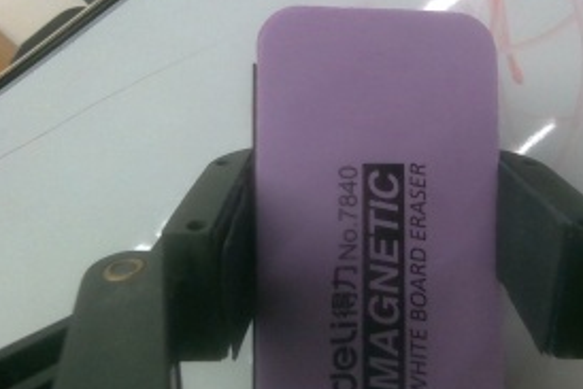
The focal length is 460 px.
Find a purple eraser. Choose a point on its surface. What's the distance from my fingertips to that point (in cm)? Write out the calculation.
Where the fingertips would meet: pixel (367, 186), depth ~ 11.4 cm
Purple eraser: pixel (379, 300), depth ~ 9.0 cm
Ahead = object depth - fingertip depth = 9.0 - 11.4 = -2.4 cm
Right of the fingertips ~ 0.0 cm
Down from the fingertips ~ 2.1 cm
Distance = sqrt(ahead**2 + right**2 + down**2) = sqrt((-2.4)**2 + 0.0**2 + 2.1**2) = 3.2 cm
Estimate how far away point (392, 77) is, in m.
0.091
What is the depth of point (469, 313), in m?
0.090
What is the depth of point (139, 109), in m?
0.126
